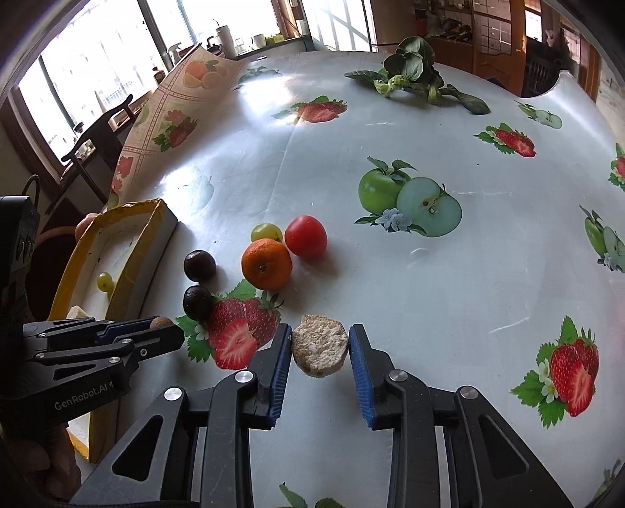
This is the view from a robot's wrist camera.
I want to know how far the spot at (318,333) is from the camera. Roughly 121 mm
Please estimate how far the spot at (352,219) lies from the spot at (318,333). Roughly 106 mm
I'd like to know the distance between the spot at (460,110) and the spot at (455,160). Roughly 120 mm
